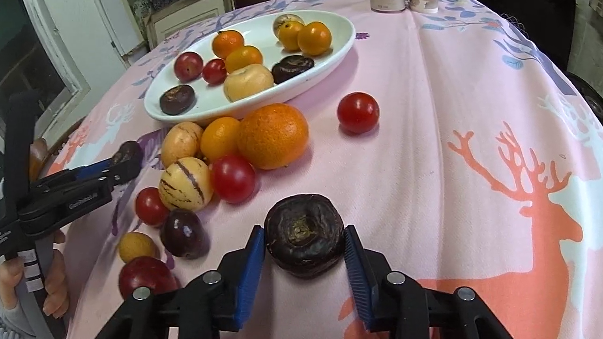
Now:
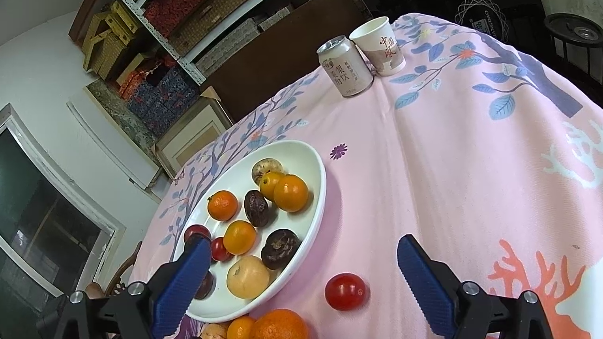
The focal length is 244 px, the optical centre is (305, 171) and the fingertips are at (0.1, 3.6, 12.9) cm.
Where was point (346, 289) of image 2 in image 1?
[362, 105]
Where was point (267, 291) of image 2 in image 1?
[274, 88]
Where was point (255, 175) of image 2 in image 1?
[278, 23]
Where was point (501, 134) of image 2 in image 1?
[509, 73]
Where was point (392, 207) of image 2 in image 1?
[408, 75]
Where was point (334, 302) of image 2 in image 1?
[345, 115]
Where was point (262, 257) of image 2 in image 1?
[273, 69]
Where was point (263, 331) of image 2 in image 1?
[260, 120]
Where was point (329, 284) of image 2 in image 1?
[345, 97]
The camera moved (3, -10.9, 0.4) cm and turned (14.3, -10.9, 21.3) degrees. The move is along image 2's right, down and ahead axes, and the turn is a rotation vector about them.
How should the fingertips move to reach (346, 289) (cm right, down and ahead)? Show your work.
Match in image 1: (362, 105)
Lens distortion: too large to triangulate
Depth ~ 15.5 cm
Right of the camera ~ 2.9 cm
Down from the camera ~ 8.3 cm
Offset = (right, down, depth) - fingertips = (2.9, 8.3, 15.5) - (0.1, 3.6, 12.9) = (2.8, 4.7, 2.6) cm
Between the fingers? no
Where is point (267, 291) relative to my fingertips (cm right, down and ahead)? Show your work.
Match in image 1: (274, 88)
Lens distortion: too large to triangulate
Depth ~ 17.5 cm
Right of the camera ~ -3.0 cm
Down from the camera ~ 9.5 cm
Offset = (right, down, depth) - fingertips = (-3.0, 9.5, 17.5) - (0.1, 3.6, 12.9) = (-3.1, 5.9, 4.6) cm
Between the fingers? no
